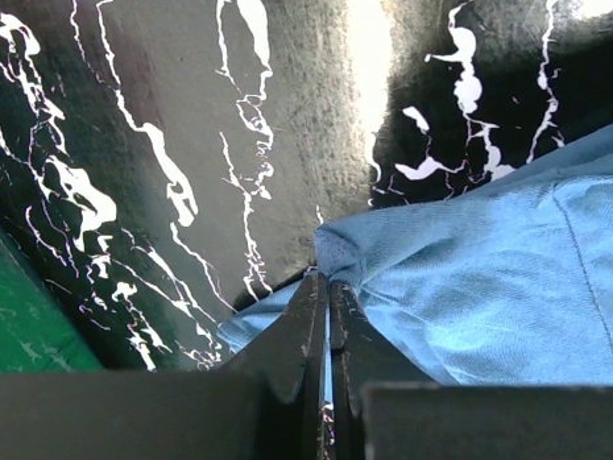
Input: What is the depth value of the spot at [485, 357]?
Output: About 22.2 cm
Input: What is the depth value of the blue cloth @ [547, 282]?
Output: About 19.7 cm
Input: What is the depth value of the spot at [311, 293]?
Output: About 12.8 cm
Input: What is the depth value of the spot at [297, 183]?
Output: About 21.0 cm
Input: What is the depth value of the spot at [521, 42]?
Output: About 15.1 cm
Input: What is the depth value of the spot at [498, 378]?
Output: About 22.4 cm
